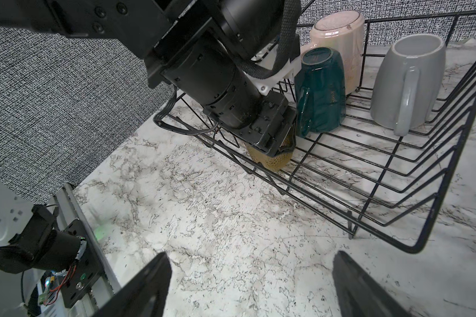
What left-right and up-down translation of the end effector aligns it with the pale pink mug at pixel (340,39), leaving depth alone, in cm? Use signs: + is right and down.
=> [14.8, -10.4]
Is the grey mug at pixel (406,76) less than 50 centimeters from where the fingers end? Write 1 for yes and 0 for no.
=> 1
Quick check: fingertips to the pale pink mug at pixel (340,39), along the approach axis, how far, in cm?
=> 28.6
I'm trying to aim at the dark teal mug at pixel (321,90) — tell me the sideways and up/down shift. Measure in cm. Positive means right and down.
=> [11.2, -3.8]
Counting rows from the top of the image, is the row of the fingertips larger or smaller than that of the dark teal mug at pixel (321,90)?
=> larger
